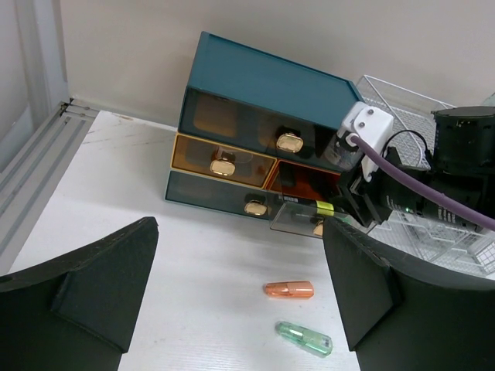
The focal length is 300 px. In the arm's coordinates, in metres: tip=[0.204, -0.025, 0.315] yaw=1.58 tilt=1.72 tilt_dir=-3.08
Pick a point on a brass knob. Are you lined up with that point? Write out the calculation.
Brass knob: pixel (289, 142)
Spot straight below the gripper: below the picture
Gap right in the picture ≈ 0.107 m
Gap up in the picture ≈ 0.285 m
Picture right, in the arm's axes = (cos(yaw), sin(yaw)) = (cos(1.58), sin(1.58)) = (-0.009, 1.000)
Picture up, in the arm's axes = (-sin(yaw), cos(yaw)) = (-1.000, -0.009)
Move = gap right × picture right + gap up × picture up = 0.107 × (-0.009, 1.000) + 0.285 × (-1.000, -0.009) = (-0.286, 0.104) m
Target = tip + move = (0.204, -0.025) + (-0.286, 0.104) = (-0.082, 0.079) m
Distance to move = √((-0.286)² + 0.104²) = 0.304 m
Lined up (within 0.02 m)? 0.304 ≥ 0.02, so no
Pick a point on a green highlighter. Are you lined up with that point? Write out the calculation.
Green highlighter: pixel (308, 339)
Spot straight below the gripper: below the picture
Gap right in the picture ≈ 0.194 m
Gap up in the picture ≈ 0.080 m
Picture right, in the arm's axes = (cos(yaw), sin(yaw)) = (cos(1.58), sin(1.58)) = (-0.009, 1.000)
Picture up, in the arm's axes = (-sin(yaw), cos(yaw)) = (-1.000, -0.009)
Move = gap right × picture right + gap up × picture up = 0.194 × (-0.009, 1.000) + 0.080 × (-1.000, -0.009) = (-0.082, 0.193) m
Target = tip + move = (0.204, -0.025) + (-0.082, 0.193) = (0.122, 0.168) m
Distance to move = √((-0.082)² + 0.193²) = 0.210 m
Lined up (within 0.02 m)? 0.210 ≥ 0.02, so no
